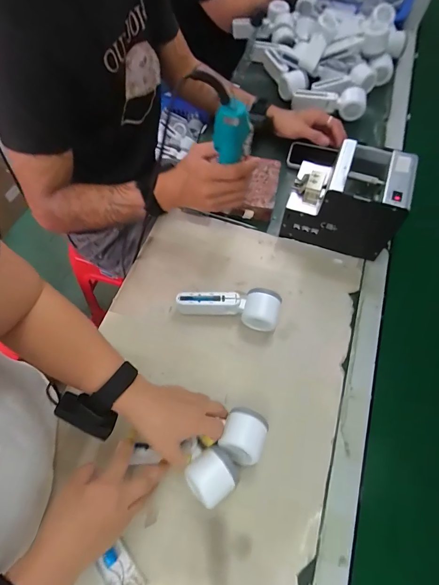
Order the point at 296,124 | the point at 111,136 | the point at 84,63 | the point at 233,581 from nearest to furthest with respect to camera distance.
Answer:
the point at 233,581 < the point at 84,63 < the point at 111,136 < the point at 296,124

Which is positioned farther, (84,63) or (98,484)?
(84,63)

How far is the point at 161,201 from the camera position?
554 mm

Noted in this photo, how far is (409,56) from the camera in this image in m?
0.856

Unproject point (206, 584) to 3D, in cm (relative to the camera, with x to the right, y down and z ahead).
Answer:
(-1.6, 35.9, 41.0)

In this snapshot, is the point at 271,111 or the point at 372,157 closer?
the point at 372,157

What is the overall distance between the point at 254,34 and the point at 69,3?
555 mm

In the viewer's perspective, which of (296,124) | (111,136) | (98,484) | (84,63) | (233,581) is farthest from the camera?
(296,124)

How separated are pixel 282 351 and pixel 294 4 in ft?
3.057

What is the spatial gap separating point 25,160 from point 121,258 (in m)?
0.298

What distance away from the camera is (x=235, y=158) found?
47.2cm

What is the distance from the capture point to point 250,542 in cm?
42.7

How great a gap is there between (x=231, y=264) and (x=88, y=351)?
0.322 m

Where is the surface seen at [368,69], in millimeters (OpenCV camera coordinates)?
(332, -499, 746)

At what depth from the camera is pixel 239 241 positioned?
0.629m

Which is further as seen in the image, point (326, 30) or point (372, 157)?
point (326, 30)

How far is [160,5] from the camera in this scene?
618 mm

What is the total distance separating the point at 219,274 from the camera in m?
0.602

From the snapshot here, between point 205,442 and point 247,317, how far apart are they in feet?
0.628

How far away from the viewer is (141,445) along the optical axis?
0.444 m

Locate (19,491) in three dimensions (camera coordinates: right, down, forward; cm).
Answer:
(-20.0, 19.9, 33.3)

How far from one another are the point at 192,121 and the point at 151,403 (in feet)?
3.833

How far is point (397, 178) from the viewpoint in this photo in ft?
1.672
